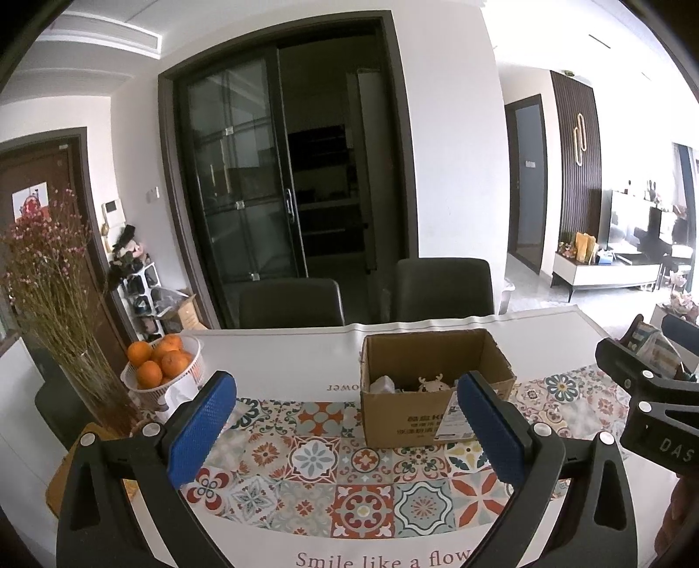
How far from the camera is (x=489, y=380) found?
1.398ft

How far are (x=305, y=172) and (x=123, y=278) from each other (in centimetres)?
231.6

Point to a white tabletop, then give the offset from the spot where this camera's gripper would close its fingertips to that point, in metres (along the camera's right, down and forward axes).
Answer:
[284,363], offset (-0.161, 0.136, 0.540)

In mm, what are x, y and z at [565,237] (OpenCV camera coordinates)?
(2273, -627, 2055)

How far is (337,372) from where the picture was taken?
62.4 centimetres

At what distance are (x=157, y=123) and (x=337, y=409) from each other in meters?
2.010

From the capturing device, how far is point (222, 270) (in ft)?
5.909

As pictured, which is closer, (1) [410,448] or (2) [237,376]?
(1) [410,448]

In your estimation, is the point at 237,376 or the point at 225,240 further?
the point at 225,240

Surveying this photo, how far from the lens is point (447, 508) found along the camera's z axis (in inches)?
11.54

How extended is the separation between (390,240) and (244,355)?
4.205ft

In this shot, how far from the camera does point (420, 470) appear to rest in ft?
1.208

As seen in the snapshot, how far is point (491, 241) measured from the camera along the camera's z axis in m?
1.460

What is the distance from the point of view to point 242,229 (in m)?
1.653

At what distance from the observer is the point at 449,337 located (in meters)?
0.462

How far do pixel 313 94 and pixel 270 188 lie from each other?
6.177ft

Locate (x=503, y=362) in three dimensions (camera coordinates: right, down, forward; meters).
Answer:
(0.251, 0.105, 0.369)

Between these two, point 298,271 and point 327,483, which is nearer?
point 327,483
